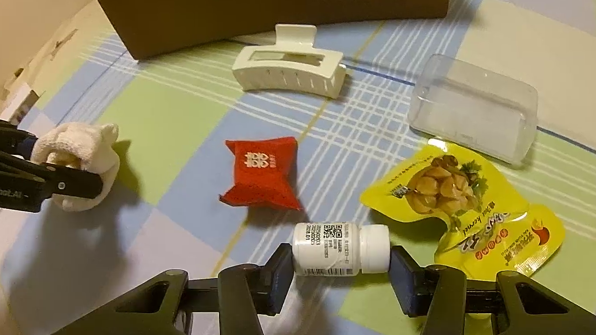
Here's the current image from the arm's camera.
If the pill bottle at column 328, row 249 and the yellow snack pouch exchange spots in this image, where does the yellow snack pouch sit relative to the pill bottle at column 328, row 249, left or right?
Left.
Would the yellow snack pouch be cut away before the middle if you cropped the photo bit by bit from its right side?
Yes.
